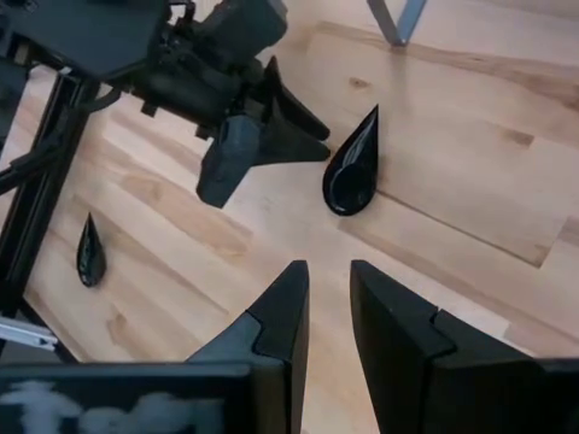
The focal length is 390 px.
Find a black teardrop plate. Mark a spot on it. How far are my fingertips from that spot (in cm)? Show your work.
Where the fingertips would meet: pixel (337, 280), depth ≈ 10.9 cm
Black teardrop plate: pixel (91, 254), depth ≈ 49.8 cm
Forward = object depth − fingertip depth = 49.8 − 10.9 = 38.9 cm
Right of the fingertips ≈ -27.6 cm
Down from the fingertips ≈ 3.4 cm
Distance = √(forward² + right² + down²) = √(38.9² + (-27.6)² + 3.4²) = 47.8 cm
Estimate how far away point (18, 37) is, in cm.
21.1
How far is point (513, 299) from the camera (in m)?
0.289
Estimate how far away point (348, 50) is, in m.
0.371
